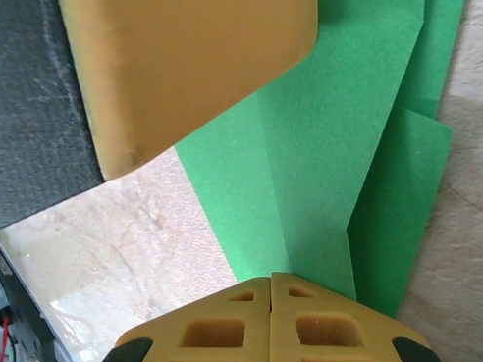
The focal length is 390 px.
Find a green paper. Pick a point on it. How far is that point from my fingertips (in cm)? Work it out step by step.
Where the fingertips would meet: pixel (273, 293), depth ≈ 9.4 cm
Green paper: pixel (387, 224), depth ≈ 7.4 cm
Forward = object depth - fingertip depth = 7.4 - 9.4 = -2.0 cm
Right of the fingertips ≈ 2.2 cm
Down from the fingertips ≈ -2.0 cm
Total distance = √(forward² + right² + down²) = √((-2.0)² + 2.2² + (-2.0)²) = 3.6 cm
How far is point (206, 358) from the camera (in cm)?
5.9
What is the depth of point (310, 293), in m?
0.080
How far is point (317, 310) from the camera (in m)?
0.073
